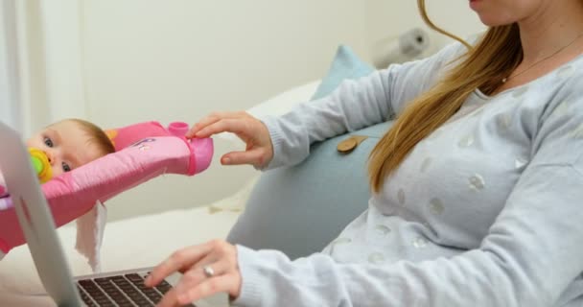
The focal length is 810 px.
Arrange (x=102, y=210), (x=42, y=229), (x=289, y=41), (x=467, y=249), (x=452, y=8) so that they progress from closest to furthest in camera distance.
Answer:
(x=42, y=229) → (x=467, y=249) → (x=102, y=210) → (x=452, y=8) → (x=289, y=41)

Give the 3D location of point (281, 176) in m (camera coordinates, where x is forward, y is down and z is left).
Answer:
(1.20, 0.03, 0.01)

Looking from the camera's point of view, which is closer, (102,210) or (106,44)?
(102,210)

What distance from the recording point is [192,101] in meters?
2.00

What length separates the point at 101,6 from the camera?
6.09 feet

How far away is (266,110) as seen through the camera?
4.97ft

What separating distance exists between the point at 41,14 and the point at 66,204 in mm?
797

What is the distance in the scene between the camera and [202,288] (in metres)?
0.62

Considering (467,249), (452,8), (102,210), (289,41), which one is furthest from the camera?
(289,41)

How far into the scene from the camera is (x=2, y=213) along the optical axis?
0.97 meters

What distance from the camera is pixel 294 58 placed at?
6.89 ft

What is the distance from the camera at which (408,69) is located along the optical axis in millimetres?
1174

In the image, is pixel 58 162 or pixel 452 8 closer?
pixel 58 162

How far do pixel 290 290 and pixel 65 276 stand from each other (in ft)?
0.60

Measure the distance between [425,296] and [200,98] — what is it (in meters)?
1.40

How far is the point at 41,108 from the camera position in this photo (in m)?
1.79

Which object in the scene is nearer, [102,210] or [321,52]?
[102,210]

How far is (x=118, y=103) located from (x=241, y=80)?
1.05ft

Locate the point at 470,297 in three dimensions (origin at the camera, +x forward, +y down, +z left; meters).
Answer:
(0.67, 0.12, -0.15)

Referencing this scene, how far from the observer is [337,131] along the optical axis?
1196mm

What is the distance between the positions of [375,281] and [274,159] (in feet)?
1.61

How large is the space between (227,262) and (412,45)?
1.32 meters

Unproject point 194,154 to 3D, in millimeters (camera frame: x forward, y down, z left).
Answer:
(1109, 2, 132)
